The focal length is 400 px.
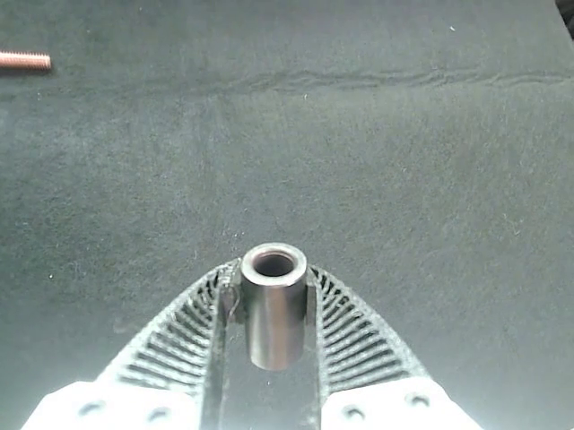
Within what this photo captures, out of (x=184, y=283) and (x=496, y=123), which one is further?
(x=496, y=123)

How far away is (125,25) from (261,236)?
17.2 cm

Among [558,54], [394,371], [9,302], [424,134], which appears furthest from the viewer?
[558,54]

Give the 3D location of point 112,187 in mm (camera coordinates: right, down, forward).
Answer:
(-111, -17, 245)

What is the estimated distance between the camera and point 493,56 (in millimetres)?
394

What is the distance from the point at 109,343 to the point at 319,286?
155mm

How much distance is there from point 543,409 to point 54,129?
38.5 centimetres

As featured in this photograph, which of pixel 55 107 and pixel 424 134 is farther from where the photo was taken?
pixel 424 134

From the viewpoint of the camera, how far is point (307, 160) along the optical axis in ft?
0.965

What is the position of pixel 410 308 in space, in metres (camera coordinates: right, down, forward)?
(0.080, 0.066, 0.287)

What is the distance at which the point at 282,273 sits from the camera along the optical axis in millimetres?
134

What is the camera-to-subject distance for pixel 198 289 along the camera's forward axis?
116 mm

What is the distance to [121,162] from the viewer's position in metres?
0.251

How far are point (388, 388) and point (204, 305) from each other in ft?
0.175

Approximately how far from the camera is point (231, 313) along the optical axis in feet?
0.399

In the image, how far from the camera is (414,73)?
0.354 metres

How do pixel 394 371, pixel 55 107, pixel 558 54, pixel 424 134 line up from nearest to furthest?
pixel 394 371
pixel 55 107
pixel 424 134
pixel 558 54

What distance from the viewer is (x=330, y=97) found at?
1.041ft

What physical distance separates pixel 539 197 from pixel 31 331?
0.390 m

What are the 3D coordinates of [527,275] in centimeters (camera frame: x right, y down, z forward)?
(18.8, 4.9, 33.0)

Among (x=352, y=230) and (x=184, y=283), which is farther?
(x=352, y=230)

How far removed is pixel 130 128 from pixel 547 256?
0.340 m

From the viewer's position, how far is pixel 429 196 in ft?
1.053
